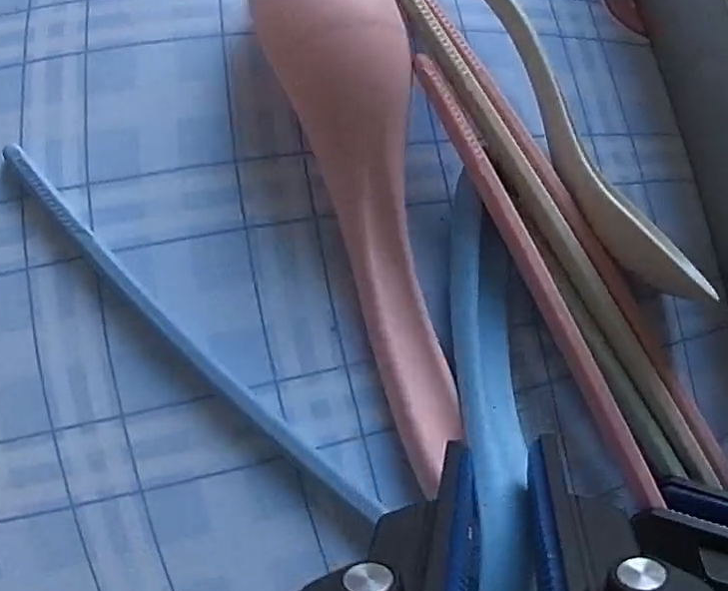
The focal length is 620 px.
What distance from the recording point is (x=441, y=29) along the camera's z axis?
143 millimetres

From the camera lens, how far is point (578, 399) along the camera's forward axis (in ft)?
0.501

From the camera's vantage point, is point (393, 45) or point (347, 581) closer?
point (347, 581)

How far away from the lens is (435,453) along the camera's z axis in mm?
130

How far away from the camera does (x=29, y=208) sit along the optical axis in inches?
4.81

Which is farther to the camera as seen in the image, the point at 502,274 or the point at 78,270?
the point at 502,274

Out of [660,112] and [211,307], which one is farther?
[660,112]

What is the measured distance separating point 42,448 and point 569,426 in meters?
0.128

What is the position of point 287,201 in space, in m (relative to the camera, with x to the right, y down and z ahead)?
(-0.018, -0.021, 0.140)

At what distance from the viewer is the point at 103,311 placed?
12.4cm

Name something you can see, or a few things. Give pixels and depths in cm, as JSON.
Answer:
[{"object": "blue spoon", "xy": [485, 369], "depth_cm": 13.6}, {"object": "pink spoon", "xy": [348, 69], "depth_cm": 12.5}, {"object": "blue chopstick", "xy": [173, 333], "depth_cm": 12.6}]

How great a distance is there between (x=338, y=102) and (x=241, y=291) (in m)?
0.045

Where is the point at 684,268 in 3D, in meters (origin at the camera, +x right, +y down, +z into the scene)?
(0.076, -0.007, 0.134)

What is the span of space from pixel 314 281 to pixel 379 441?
0.128 feet

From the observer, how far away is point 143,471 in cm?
12.1

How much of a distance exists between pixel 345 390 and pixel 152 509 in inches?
2.00

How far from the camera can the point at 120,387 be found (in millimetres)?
123

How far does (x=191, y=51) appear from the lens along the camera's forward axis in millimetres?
139
